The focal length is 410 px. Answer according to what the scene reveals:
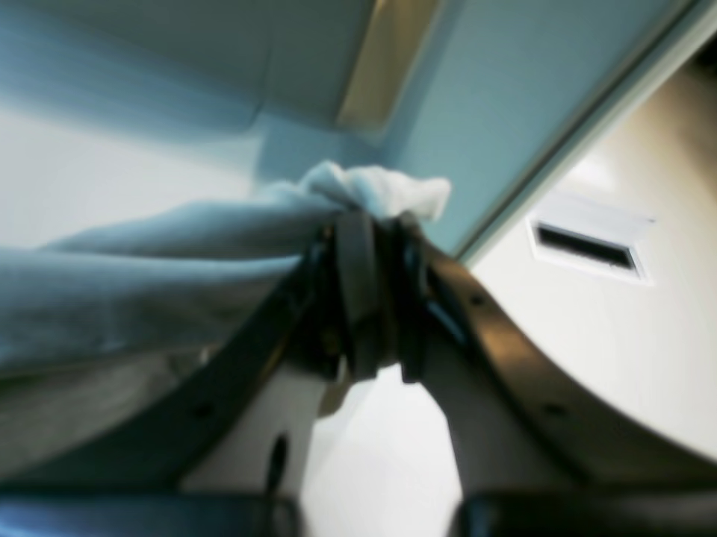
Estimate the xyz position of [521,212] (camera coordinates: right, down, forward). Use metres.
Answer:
(0.096, -0.033, 0.234)

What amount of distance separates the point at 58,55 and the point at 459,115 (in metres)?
0.468

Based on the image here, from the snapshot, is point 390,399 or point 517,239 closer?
point 390,399

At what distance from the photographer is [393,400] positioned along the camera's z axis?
41.0 cm

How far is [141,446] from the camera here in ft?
0.172

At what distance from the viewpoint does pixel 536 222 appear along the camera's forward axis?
654mm

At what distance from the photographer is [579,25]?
188 millimetres

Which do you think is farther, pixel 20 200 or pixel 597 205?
pixel 597 205

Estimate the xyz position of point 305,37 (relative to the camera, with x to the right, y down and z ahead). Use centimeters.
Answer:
(-5.9, -26.4, 47.1)

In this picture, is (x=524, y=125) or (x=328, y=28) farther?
(x=328, y=28)

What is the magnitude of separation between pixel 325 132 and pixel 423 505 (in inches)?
18.38

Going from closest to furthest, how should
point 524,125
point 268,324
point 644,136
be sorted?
point 268,324 → point 524,125 → point 644,136

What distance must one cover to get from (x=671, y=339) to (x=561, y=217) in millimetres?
259

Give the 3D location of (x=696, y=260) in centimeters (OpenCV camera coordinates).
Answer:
(67.5, -1.6, 77.2)

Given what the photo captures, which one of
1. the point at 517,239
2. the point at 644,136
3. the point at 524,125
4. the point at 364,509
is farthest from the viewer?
the point at 644,136

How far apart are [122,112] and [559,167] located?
47.4cm

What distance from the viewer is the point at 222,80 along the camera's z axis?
1.754ft

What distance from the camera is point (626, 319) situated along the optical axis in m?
0.603

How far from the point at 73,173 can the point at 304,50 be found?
27.9 cm

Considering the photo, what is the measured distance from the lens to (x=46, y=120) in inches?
17.24

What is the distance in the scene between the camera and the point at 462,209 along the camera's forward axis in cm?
28.3

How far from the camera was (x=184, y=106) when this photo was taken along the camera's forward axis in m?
0.511

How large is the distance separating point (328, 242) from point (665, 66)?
0.542 ft
